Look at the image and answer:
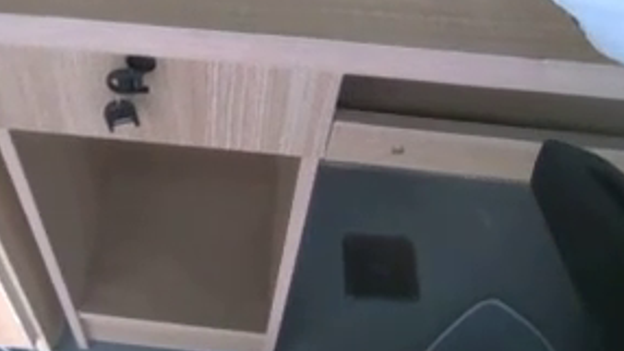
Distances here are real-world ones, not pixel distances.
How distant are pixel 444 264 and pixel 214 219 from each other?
38.9 cm

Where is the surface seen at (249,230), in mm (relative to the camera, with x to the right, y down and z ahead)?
(-91, 79, 1023)

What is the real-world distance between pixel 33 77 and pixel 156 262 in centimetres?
49.0

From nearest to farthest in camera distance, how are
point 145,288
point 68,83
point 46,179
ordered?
point 68,83
point 46,179
point 145,288

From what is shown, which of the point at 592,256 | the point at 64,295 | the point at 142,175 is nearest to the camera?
the point at 592,256

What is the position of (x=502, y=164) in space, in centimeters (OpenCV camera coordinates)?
(14.7, -0.7, 60.7)

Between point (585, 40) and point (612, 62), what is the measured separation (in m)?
0.023

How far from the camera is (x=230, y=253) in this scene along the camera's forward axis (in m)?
0.996

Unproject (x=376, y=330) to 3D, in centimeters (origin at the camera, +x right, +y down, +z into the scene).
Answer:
(9.1, 23.5, 110.8)

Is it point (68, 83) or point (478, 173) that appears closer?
point (68, 83)

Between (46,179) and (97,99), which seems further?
(46,179)

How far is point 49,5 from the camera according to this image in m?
0.459

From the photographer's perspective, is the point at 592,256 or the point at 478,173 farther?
the point at 478,173

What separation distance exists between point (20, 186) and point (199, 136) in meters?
0.213

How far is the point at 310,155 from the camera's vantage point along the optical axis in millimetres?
597

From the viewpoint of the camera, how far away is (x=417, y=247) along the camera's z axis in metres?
1.201

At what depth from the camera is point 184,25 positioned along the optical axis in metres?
0.465

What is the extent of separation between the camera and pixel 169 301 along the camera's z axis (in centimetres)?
93.8

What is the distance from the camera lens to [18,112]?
1.806 ft

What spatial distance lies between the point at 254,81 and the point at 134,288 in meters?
0.507

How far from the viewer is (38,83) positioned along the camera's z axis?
0.522m

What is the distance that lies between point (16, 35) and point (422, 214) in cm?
87.8

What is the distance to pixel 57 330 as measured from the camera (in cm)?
94.8
